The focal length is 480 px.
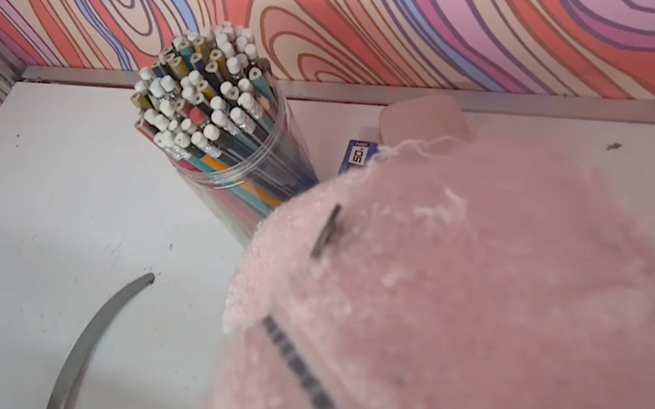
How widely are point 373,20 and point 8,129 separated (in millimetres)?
482

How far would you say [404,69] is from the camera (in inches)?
18.17

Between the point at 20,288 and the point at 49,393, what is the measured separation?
4.42 inches

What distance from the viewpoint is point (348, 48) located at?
45.6 cm

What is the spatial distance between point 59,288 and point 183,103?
0.30 metres

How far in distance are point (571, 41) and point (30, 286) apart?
537 mm

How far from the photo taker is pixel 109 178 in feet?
1.65

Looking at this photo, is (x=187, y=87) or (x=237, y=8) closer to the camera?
(x=187, y=87)

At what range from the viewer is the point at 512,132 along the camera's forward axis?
0.42 meters

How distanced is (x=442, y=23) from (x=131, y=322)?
365mm

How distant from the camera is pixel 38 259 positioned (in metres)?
0.48

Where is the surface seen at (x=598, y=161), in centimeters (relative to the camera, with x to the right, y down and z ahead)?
(21.4, -3.5, 39.4)

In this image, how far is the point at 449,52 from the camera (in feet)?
1.41

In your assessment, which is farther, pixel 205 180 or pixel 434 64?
pixel 434 64

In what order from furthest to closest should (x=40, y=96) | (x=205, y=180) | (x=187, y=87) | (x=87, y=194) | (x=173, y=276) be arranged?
(x=40, y=96) → (x=87, y=194) → (x=173, y=276) → (x=205, y=180) → (x=187, y=87)

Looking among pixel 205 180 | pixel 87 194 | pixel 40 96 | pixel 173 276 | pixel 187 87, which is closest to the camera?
pixel 187 87

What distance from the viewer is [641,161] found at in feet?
1.27

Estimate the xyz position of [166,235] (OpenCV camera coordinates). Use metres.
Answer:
(-0.156, 0.025, 0.456)

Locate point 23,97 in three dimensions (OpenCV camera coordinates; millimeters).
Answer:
(-407, -134, 595)

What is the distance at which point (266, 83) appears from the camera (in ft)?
0.87

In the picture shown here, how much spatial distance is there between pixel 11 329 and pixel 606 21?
57.3 centimetres

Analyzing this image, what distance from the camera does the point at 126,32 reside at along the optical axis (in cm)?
52.5

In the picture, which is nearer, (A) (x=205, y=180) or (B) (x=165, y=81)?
(B) (x=165, y=81)
